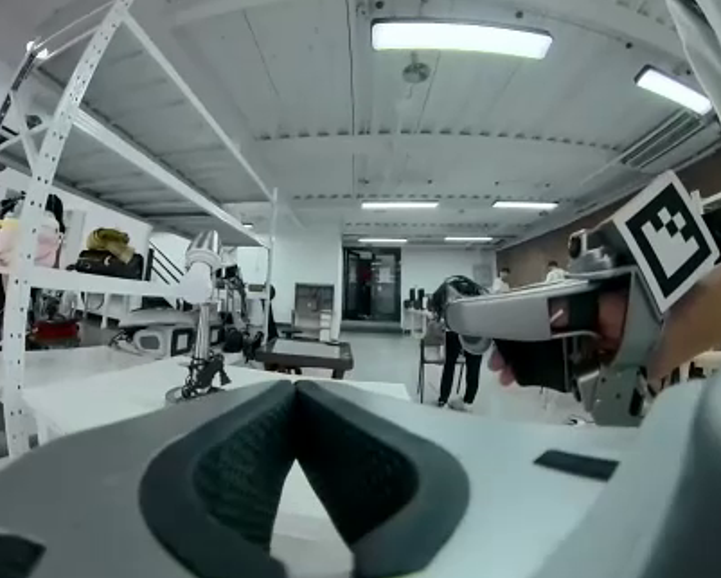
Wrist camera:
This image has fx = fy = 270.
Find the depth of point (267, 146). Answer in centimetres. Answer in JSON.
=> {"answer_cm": 283.6}
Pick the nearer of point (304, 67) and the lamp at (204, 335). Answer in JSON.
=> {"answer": "lamp at (204, 335)"}
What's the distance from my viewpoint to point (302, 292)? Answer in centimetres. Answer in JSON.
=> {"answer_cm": 532.7}
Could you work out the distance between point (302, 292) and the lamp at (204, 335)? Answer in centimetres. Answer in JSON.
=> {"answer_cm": 488.1}
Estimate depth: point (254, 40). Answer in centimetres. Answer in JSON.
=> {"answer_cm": 137.1}
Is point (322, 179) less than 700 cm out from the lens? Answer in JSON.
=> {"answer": true}
